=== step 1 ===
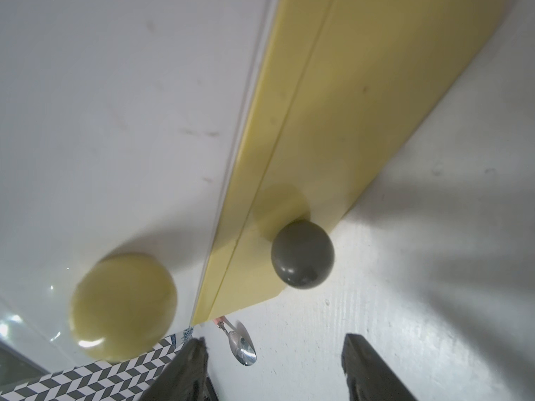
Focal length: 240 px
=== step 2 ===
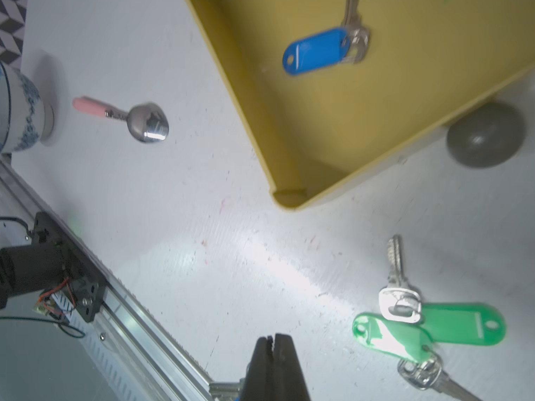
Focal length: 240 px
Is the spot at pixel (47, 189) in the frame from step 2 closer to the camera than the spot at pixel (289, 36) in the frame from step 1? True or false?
False
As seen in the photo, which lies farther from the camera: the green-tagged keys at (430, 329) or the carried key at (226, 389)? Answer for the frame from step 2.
carried key
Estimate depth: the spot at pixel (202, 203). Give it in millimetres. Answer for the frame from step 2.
226
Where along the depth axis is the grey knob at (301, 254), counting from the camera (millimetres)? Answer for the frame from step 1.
99
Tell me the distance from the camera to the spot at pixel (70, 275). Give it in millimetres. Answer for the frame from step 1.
69
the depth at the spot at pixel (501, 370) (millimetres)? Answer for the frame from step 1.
85
